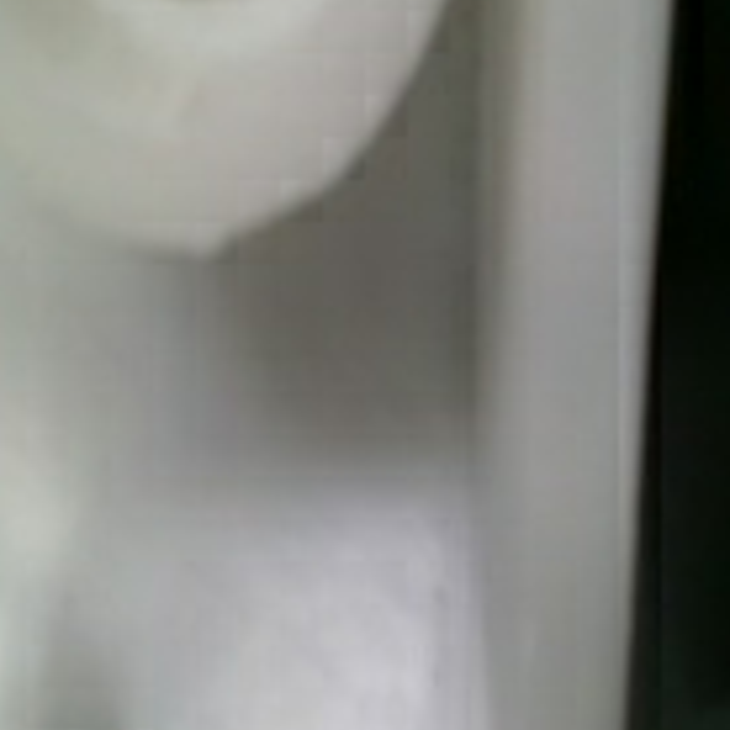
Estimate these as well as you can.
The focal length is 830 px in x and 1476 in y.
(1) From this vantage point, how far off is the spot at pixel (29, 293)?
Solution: That's 79 millimeters.
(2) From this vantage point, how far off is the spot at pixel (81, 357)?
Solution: That's 81 millimeters.
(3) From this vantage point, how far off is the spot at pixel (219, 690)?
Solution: That's 89 millimeters.
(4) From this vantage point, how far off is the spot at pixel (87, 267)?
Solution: That's 79 millimeters.
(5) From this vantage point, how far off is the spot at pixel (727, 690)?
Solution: That's 91 millimeters.
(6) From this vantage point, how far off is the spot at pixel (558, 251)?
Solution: That's 79 millimeters.
